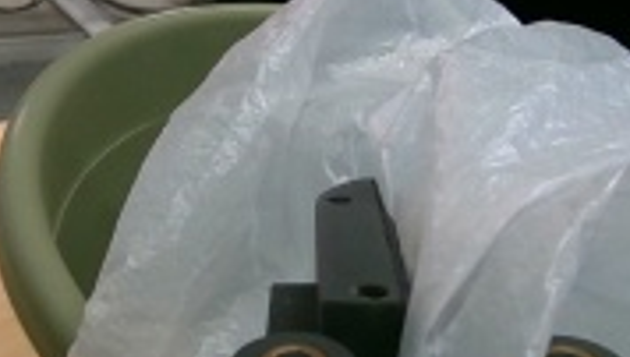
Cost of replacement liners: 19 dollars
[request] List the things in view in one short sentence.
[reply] A green rounded container, a crumpled translucent bag and the black parts of a gripper are in view.
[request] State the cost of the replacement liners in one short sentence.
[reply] The replacement liners cost 19 dollars.
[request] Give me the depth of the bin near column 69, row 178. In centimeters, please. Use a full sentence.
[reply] The photo places the bin near column 69, row 178 at a depth of 19.5 centimetres.
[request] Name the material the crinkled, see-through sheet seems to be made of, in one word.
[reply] Plastic
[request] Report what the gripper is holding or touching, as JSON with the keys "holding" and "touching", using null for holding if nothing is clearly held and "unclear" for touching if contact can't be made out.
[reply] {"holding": null, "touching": "unclear"}
